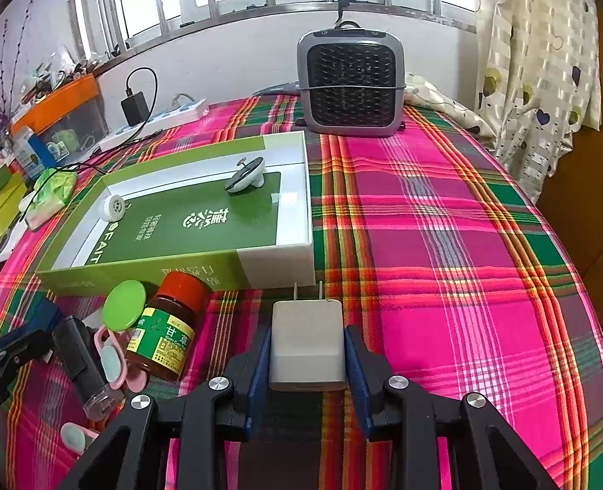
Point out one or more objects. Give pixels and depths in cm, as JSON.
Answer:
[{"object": "white charger", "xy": [307, 343], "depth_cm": 10.5}, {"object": "green box", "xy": [238, 266], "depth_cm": 13.6}]

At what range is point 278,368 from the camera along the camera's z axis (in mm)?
99

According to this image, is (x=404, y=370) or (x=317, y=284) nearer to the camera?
(x=404, y=370)

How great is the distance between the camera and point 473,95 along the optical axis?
54.4 cm

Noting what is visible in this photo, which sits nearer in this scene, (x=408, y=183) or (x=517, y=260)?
(x=517, y=260)

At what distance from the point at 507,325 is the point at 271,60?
676mm

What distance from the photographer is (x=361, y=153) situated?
0.257 meters

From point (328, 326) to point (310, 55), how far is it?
26.3 cm

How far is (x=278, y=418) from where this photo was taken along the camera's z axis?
0.102m

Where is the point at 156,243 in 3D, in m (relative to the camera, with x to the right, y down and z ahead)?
(-0.117, -0.003, 0.190)

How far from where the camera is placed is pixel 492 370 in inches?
3.96

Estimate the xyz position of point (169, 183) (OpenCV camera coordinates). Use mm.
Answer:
(-141, -68, 253)

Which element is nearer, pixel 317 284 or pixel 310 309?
pixel 310 309

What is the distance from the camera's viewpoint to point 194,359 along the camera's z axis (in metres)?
0.125

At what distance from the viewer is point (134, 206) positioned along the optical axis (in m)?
0.236

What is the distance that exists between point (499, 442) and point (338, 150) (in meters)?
0.268

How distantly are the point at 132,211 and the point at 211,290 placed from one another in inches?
6.21

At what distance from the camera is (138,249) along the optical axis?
0.188 metres
